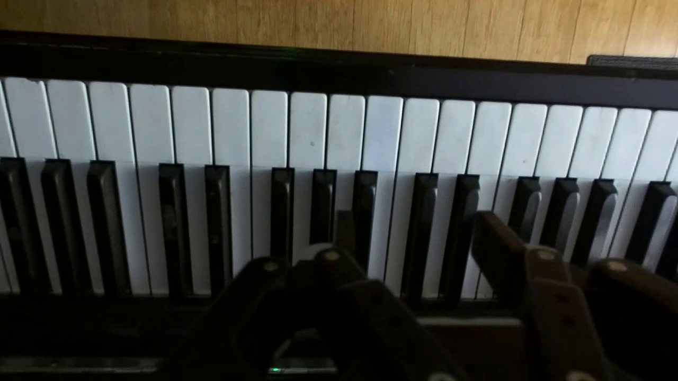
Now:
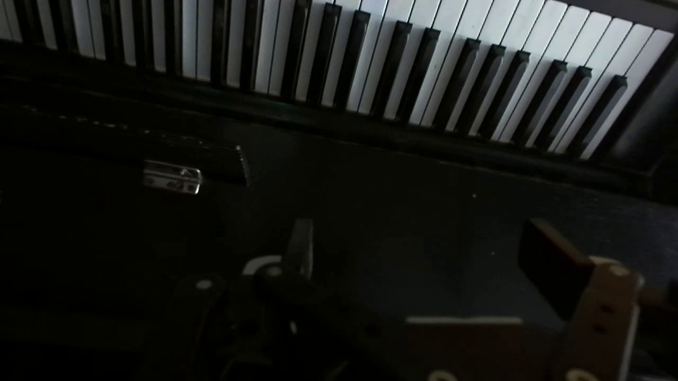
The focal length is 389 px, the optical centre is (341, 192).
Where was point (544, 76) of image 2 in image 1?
[642, 206]
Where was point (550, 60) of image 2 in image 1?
[644, 183]
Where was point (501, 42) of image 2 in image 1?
[568, 173]
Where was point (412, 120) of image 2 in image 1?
[464, 295]
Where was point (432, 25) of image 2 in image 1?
[466, 170]
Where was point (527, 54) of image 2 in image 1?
[610, 181]
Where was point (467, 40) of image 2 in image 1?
[519, 179]
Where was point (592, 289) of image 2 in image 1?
on the gripper
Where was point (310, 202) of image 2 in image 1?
out of view
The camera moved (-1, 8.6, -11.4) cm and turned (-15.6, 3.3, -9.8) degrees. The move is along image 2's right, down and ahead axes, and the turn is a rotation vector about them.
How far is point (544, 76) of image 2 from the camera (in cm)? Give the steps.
Match in image 1: (642, 206)
Lens distortion: small
Without the rotation = (642, 206) rotated by (15.6, -3.3, 9.8) degrees = (613, 149)
Disparity in y = 149 − 76 = 73 px
Pixels from centre = 149 − 192 = -43 px
Depth = (focal length × move down − pixels from centre × move ahead) / disparity = (389 × 8.6 − (-43) × (-11.4)) / 73 = (3345.4 − 490.2) / 73 = 2855.2 / 73 = 39.1 cm
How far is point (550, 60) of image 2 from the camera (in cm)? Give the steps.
Match in image 1: (644, 183)
Lens distortion: small
Without the rotation = (644, 183) rotated by (15.6, -3.3, 9.8) degrees = (623, 127)
Disparity in x = 623 − 550 = 73 px
Pixels from centre = 623 − 341 = 282 px
Depth = (focal length × move right − pixels from centre × move ahead) / disparity = (389 × (-1) − 282 × (-11.4)) / 73 = (-389 − (-3214.8)) / 73 = 2825.8 / 73 = 38.7 cm
